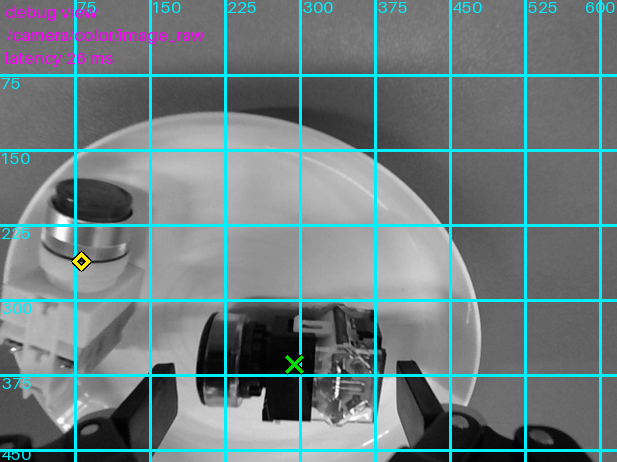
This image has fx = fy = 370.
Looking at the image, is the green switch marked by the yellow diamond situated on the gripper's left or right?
left
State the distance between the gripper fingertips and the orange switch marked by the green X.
approximately 3.4 centimetres
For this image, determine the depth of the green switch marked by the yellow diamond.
approximately 12.2 centimetres
